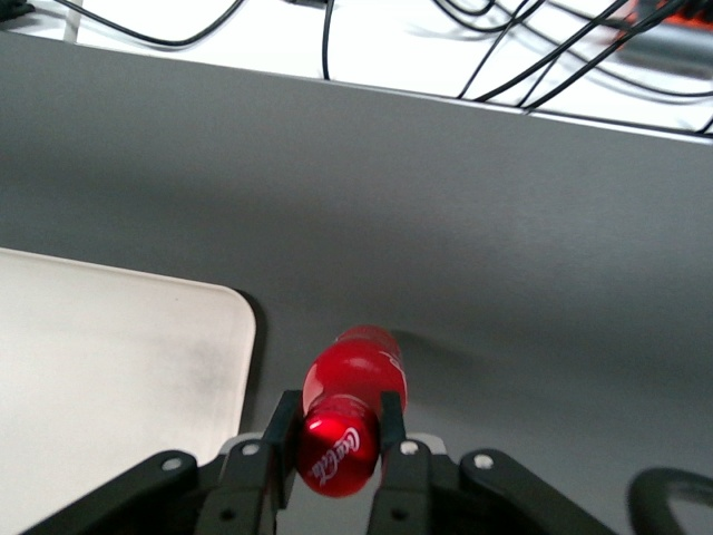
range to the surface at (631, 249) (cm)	35.3
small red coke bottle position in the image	(348, 418)
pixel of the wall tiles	Can't see any wall tiles
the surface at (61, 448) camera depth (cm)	35.7
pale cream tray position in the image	(106, 368)
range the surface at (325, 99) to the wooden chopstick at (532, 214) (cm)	No wooden chopstick in view
